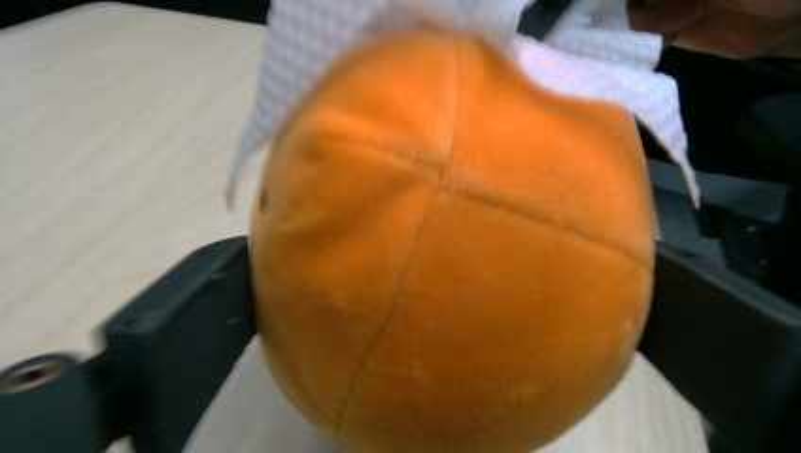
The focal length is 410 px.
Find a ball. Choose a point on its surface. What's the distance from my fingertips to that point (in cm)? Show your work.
Where the fingertips would meet: pixel (437, 233), depth ≈ 11.2 cm
Ball: pixel (454, 246), depth ≈ 6.1 cm
Forward = object depth − fingertip depth = 6.1 − 11.2 = -5.1 cm
Right of the fingertips ≈ -0.2 cm
Down from the fingertips ≈ 0.1 cm
Distance = √(forward² + right² + down²) = √((-5.1)² + (-0.2)² + 0.1²) = 5.1 cm
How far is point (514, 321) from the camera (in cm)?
6.3
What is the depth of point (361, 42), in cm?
7.5
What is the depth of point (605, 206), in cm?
6.6
